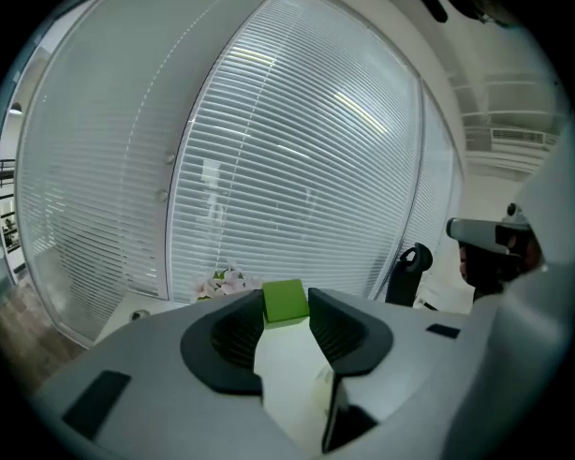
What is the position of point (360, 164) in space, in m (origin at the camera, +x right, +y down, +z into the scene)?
(0.283, -0.255, 0.483)

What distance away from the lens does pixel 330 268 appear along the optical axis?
58.3cm

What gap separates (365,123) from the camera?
1.437ft

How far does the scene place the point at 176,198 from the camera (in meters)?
0.312

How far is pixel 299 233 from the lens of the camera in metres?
0.476

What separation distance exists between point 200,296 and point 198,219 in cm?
20.0

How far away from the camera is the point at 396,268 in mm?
648

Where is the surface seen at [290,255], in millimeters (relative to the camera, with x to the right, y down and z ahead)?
(11, 89, 489)

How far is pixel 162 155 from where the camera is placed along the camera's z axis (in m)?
0.262

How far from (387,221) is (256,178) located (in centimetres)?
67.3

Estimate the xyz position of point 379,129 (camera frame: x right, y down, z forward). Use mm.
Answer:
(404, -435, 469)

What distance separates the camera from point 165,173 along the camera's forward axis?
0.921ft

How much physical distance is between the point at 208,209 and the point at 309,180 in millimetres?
314

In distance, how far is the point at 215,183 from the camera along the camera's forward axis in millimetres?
340

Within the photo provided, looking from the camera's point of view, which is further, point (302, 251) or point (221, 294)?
point (302, 251)

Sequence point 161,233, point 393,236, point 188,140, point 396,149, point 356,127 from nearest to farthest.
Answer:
1. point 188,140
2. point 161,233
3. point 356,127
4. point 396,149
5. point 393,236

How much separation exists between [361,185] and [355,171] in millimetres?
61

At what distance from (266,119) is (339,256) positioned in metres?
0.569

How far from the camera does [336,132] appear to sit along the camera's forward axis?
0.414 meters

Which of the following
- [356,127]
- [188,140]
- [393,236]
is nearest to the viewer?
[188,140]

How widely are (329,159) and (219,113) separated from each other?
0.361 meters

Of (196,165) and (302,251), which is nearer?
(196,165)
